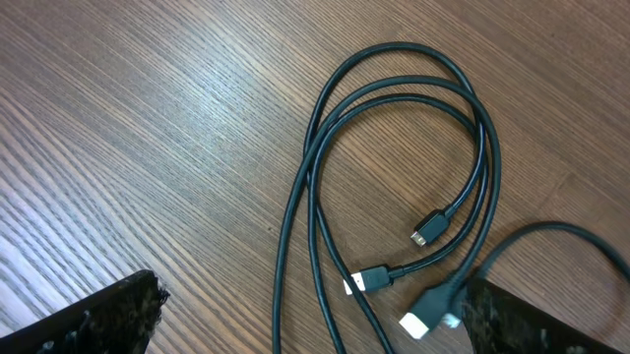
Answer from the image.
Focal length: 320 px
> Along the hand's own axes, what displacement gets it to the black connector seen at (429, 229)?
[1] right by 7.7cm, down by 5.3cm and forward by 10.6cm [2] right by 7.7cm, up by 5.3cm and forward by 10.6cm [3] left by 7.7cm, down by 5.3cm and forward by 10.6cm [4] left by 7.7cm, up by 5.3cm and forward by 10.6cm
[1]
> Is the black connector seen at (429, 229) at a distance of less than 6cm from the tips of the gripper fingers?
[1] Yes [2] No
[2]
